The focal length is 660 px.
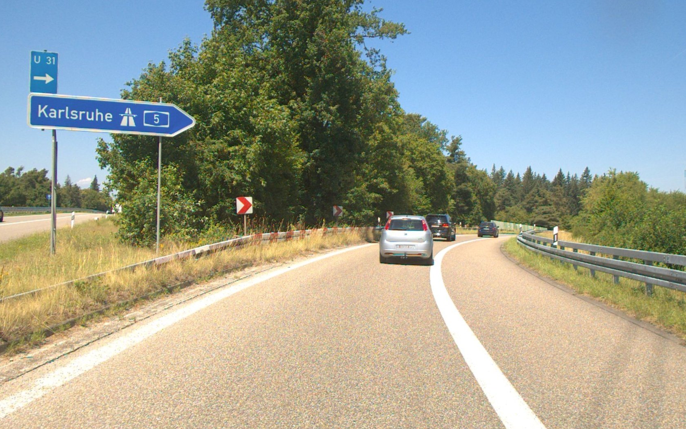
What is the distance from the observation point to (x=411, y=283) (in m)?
14.0

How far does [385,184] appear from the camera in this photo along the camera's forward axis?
6240 cm

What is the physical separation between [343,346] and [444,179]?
73530 millimetres

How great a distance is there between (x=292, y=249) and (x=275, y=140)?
281 inches

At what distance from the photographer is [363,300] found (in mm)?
11070

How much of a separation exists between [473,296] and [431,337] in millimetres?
4426

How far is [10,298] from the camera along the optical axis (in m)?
7.43

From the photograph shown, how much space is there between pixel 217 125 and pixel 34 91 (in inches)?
346

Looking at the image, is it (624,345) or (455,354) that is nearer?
(455,354)

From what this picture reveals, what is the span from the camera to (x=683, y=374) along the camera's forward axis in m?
6.50

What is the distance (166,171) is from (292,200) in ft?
37.7

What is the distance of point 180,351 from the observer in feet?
22.5

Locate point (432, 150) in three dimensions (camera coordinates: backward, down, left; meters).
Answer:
(-79.12, -7.30, -10.71)

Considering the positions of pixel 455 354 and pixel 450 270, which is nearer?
pixel 455 354

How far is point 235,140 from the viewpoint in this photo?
26.4m

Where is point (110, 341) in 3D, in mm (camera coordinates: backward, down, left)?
(-7164, 1303, 2500)

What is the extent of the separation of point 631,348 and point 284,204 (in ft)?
79.6

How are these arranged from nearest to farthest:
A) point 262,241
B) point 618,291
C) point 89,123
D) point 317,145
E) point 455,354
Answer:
1. point 455,354
2. point 618,291
3. point 89,123
4. point 262,241
5. point 317,145

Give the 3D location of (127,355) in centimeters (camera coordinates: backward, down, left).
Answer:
(-660, 133, 213)

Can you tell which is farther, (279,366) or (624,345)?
(624,345)

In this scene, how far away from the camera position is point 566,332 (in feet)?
28.9

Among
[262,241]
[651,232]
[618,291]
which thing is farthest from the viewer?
[651,232]

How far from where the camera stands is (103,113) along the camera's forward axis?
17006mm
